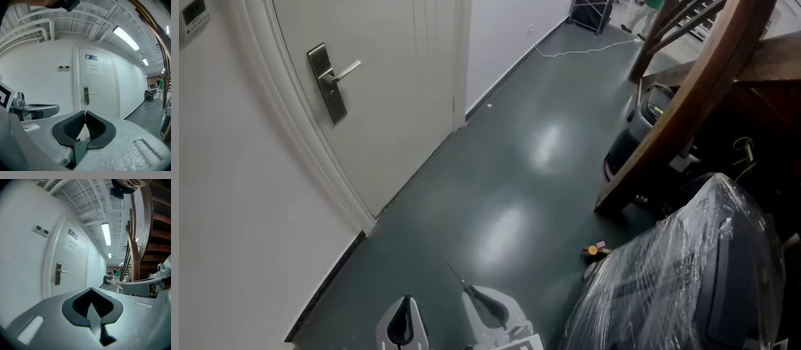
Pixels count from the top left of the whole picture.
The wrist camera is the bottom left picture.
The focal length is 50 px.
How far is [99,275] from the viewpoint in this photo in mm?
2494

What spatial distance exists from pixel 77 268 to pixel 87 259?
1.472ft

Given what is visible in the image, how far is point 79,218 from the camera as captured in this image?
990 mm

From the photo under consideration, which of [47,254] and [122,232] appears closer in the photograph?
[47,254]

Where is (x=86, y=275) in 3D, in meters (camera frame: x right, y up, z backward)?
(0.031, -0.299, -1.411)

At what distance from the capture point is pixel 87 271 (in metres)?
1.436

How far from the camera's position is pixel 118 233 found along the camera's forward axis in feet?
4.754

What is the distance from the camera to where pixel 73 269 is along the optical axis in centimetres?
98.6

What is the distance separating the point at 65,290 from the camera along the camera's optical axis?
820mm

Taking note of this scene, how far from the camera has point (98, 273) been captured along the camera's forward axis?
246.1cm

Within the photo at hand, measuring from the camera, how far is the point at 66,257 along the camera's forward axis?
85.6cm

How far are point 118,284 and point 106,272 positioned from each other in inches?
160.14

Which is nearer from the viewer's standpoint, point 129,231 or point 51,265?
point 51,265

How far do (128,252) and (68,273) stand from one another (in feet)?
5.547

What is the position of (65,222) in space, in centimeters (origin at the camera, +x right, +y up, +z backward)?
(-38.1, 76.5, -73.8)

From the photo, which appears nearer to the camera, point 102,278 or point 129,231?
point 129,231

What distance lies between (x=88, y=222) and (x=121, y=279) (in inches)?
112.18
